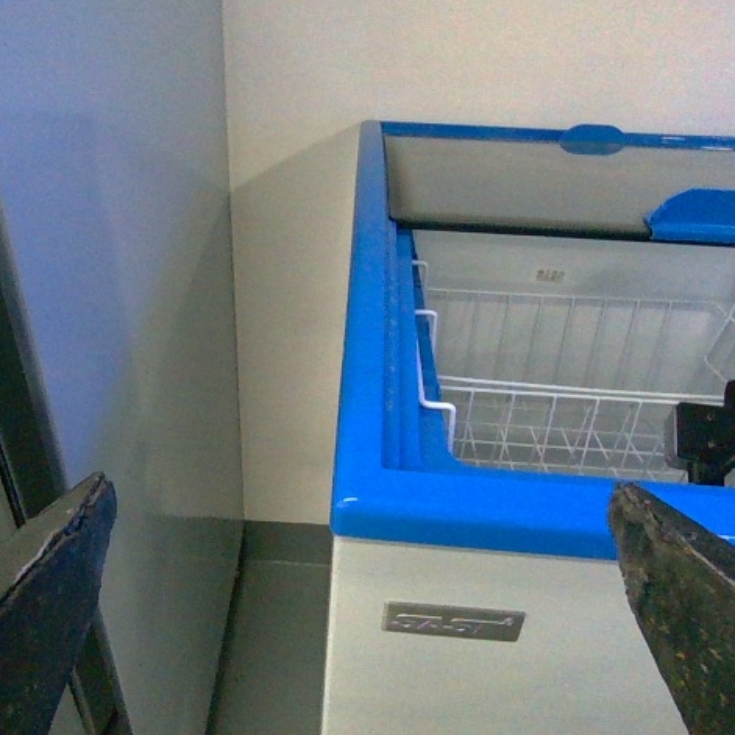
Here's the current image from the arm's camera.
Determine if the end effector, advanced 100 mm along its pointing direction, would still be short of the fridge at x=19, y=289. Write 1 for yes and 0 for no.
1

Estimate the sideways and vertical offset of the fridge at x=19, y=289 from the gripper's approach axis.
Shift 14.0 cm left and 4.1 cm down.

